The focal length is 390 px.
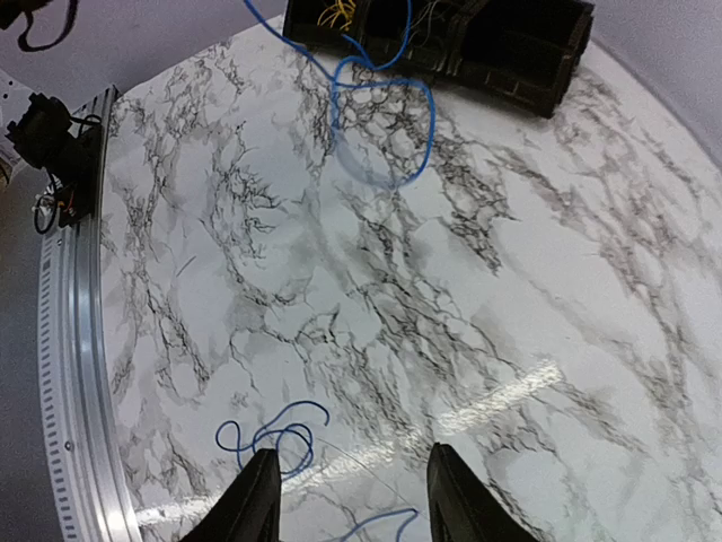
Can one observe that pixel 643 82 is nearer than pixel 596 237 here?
No

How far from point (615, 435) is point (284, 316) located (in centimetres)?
28.8

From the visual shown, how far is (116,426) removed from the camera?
1.022 ft

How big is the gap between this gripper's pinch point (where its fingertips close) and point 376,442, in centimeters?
19.3

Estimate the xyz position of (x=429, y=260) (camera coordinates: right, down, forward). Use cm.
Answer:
(6.5, -0.7, 32.1)

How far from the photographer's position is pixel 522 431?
251 millimetres

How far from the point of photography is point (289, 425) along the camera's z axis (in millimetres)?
287

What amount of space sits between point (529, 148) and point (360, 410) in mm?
291

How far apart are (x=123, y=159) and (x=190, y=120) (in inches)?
4.50

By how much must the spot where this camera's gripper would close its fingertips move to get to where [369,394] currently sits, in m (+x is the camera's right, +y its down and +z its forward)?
(0.012, 0.044, 0.193)

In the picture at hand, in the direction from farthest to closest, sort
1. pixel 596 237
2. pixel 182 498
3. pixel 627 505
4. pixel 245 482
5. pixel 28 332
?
pixel 28 332, pixel 596 237, pixel 182 498, pixel 627 505, pixel 245 482

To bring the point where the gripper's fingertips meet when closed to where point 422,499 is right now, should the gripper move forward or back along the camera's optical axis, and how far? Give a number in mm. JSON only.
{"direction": "forward", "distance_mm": 152}

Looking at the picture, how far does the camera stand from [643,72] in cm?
37.0

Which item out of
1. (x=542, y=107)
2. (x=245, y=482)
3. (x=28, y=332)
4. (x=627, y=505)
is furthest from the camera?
(x=28, y=332)

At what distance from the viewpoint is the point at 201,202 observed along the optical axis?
15.75 inches

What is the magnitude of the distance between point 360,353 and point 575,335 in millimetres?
174

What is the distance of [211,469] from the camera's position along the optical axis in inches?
11.09

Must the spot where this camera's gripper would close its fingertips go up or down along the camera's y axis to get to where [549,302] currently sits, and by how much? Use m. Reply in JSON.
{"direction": "up", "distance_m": 0.025}

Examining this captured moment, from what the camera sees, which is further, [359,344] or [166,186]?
[166,186]

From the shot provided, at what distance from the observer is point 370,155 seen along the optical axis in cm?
37.9

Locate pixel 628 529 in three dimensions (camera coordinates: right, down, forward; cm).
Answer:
(21.2, 19.9, 19.8)

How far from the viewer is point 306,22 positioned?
464 mm

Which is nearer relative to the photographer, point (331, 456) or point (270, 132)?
point (331, 456)

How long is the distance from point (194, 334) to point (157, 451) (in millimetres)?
115

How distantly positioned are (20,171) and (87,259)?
1.328 feet

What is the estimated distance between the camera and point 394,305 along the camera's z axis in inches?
12.27

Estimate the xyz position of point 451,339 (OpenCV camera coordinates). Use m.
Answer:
(0.077, 0.055, 0.291)
